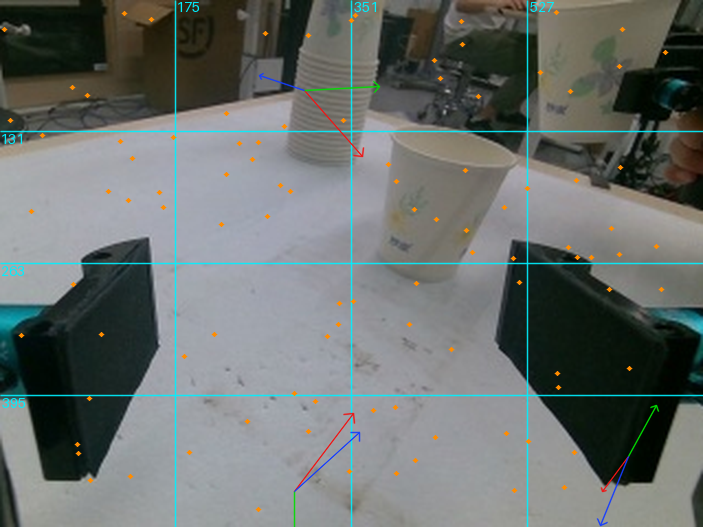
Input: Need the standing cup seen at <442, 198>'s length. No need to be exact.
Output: 10 centimetres
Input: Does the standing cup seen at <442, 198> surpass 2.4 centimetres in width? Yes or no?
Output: Yes
